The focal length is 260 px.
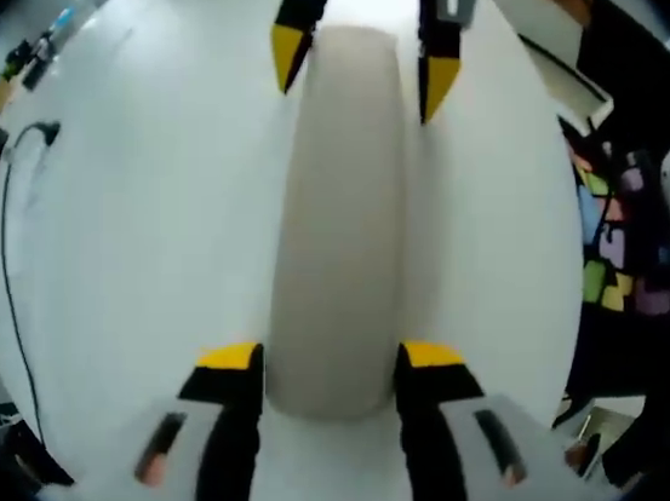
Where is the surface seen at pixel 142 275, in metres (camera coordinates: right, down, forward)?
(-0.121, 0.018, 0.125)

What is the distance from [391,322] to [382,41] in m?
0.170

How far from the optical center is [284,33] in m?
0.103

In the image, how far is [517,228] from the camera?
5.34 inches

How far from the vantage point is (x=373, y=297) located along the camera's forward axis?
0.100m

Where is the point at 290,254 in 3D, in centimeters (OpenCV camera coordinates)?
(-1.9, 0.2, 10.5)

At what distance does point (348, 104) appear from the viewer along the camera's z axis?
0.370 ft

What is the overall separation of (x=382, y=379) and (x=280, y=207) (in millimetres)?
99

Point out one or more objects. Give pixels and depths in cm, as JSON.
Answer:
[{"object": "cutlery case", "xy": [342, 207], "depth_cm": 10.5}, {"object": "white table", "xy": [142, 248], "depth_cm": 12.8}]

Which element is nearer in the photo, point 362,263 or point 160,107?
point 362,263

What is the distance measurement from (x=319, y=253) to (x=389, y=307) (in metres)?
0.037

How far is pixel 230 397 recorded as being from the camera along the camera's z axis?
0.065 meters

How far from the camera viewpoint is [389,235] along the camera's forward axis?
0.108m

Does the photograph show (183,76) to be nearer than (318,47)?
No

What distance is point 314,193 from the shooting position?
0.107 metres

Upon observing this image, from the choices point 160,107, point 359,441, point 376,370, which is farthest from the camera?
point 160,107

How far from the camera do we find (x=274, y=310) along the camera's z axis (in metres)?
0.104

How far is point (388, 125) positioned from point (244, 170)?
8.5 cm
